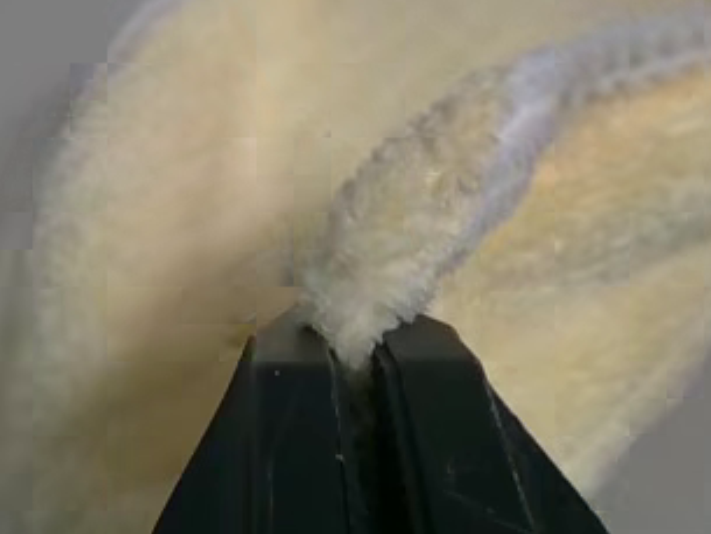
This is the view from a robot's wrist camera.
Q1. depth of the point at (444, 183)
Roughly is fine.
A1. About 9 cm.

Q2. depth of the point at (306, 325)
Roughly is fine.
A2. About 8 cm.

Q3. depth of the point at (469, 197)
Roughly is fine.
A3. About 9 cm.

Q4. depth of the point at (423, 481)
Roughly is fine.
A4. About 7 cm.

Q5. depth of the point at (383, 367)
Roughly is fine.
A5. About 8 cm.

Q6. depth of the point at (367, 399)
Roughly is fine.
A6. About 8 cm.

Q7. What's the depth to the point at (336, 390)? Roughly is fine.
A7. The point at (336, 390) sits about 8 cm away.

